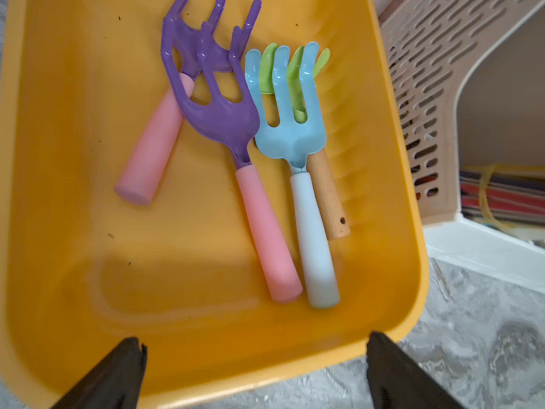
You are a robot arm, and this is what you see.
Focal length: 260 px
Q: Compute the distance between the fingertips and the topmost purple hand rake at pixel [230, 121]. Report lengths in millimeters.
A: Around 157 millimeters, I'd say.
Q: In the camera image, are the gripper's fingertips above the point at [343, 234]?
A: No.
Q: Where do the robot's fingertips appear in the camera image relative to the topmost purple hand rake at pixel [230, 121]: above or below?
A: In the camera image, the robot's fingertips are below the topmost purple hand rake at pixel [230, 121].
